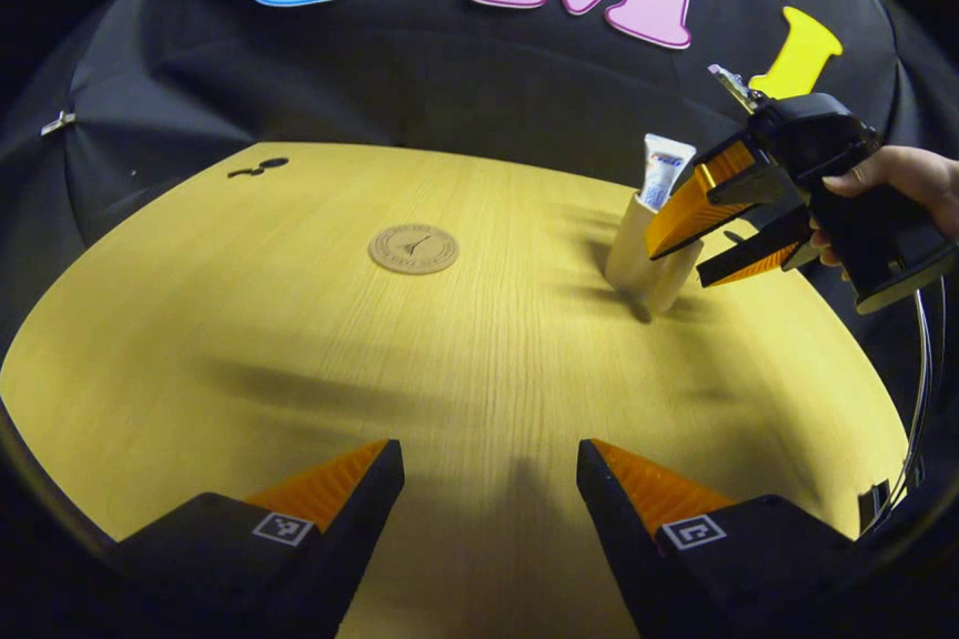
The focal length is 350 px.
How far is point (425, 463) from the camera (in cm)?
17.5
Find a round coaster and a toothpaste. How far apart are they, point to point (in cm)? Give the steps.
Round coaster: pixel (414, 251), depth ≈ 34.1 cm
Toothpaste: pixel (666, 153), depth ≈ 28.0 cm
Difference across the image ≈ 25.9 cm
Depth difference = 34.1 − 28.0 = 6.1 cm
Distance = √(difference across the image² + depth difference²) = √(25.9² + 6.1²) = 26.6 cm
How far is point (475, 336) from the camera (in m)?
0.266
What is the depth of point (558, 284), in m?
0.336
